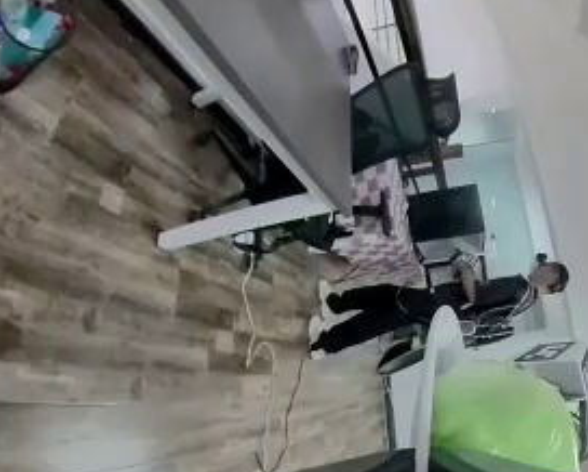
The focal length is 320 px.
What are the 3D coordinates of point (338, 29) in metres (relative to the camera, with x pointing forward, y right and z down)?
(1.159, 0.113, -0.765)

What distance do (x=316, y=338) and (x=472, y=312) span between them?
38.31 inches

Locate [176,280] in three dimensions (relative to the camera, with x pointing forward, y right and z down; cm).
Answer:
(127.3, -44.1, 15.4)

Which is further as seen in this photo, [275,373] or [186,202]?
[275,373]

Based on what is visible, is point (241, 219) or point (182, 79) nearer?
point (241, 219)

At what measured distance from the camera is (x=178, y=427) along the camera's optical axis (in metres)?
1.082

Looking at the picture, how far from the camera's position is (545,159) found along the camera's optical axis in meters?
3.234

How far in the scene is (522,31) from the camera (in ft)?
11.875

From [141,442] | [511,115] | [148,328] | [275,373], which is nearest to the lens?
[141,442]

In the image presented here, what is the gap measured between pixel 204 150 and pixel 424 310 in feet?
4.373

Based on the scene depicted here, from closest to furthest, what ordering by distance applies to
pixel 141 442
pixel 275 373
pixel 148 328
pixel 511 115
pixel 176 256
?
pixel 141 442
pixel 148 328
pixel 176 256
pixel 275 373
pixel 511 115

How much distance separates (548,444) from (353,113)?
1.471 metres

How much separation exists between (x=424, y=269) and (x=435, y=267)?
7.5cm

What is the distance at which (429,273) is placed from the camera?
2.008 m

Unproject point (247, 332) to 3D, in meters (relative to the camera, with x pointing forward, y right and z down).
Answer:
(1.546, -0.229, 0.437)

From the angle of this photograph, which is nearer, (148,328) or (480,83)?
(148,328)

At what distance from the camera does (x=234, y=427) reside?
1.304 meters

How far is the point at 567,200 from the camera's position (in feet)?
9.821

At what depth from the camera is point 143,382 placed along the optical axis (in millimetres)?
1037

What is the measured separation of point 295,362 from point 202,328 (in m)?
0.708

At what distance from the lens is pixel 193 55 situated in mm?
505

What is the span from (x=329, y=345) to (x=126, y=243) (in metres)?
1.242

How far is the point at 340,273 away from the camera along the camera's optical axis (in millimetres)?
2557
